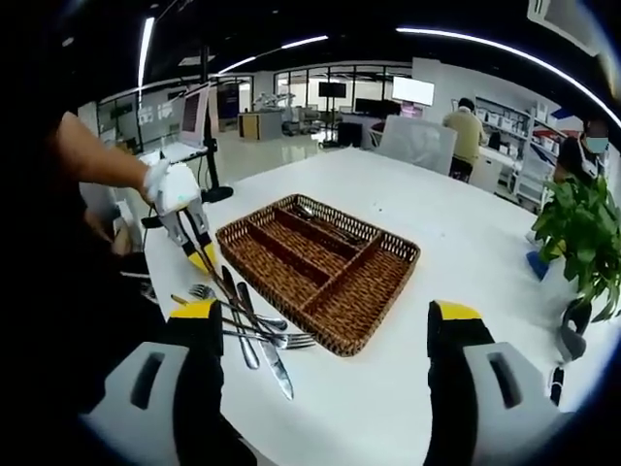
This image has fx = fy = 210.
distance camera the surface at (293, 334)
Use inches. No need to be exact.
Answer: 11 in.
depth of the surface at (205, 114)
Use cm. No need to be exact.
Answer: 57 cm.
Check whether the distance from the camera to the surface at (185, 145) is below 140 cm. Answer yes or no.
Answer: Yes.
